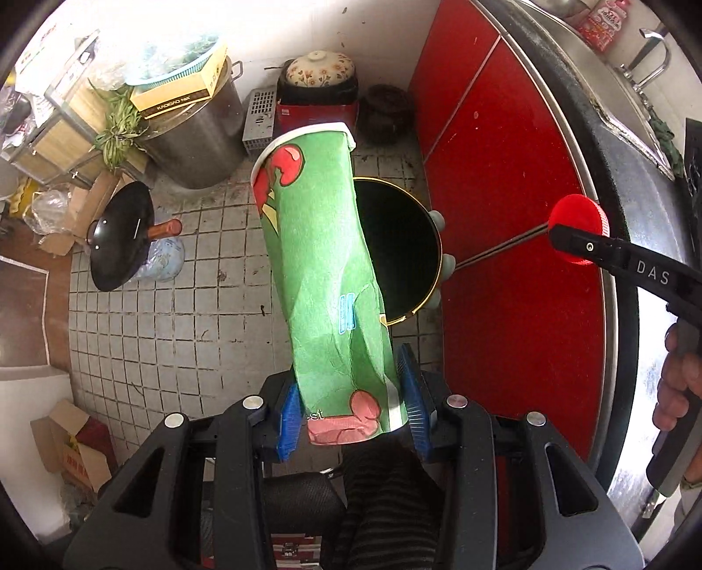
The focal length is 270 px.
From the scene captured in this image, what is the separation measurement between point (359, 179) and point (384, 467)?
55.8 centimetres

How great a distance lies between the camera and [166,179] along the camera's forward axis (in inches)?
35.87

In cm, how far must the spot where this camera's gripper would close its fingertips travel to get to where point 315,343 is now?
4.1

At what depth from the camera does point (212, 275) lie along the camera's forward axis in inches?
34.35

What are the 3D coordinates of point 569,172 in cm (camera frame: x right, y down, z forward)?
(30.4, -15.6, 26.1)

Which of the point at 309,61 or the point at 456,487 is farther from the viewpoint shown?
the point at 309,61

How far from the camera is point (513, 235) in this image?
42.6cm

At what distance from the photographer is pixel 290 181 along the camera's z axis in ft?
0.305

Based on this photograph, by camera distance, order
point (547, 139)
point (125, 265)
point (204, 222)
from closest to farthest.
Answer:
point (547, 139), point (125, 265), point (204, 222)

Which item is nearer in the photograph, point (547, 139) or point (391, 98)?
point (547, 139)

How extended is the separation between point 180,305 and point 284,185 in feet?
3.203

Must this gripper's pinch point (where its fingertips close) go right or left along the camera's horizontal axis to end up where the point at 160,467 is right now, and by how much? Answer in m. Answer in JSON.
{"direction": "left", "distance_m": 0.053}

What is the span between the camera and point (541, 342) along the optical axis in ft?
1.161

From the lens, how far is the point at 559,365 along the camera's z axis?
0.305m

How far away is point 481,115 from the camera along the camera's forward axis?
1.506 feet

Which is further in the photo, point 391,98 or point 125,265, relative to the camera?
point 391,98

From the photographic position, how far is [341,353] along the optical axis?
9.6cm

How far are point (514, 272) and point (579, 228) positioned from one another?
1.106 ft

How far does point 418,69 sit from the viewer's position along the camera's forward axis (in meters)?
0.738

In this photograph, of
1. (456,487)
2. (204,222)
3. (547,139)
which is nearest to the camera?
(456,487)

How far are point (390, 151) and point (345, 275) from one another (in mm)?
1046

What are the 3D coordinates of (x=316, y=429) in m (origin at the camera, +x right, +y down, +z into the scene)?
(-0.014, 0.056, 0.092)

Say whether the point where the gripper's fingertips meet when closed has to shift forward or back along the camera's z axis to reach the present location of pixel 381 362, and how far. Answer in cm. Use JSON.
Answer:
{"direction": "back", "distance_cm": 3.2}

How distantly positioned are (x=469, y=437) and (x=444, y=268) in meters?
0.424

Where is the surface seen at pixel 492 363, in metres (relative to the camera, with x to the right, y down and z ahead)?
(0.301, 0.170, 0.505)

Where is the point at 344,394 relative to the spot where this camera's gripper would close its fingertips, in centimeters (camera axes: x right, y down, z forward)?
(-0.3, 0.6, -3.5)

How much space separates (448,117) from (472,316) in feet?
1.782
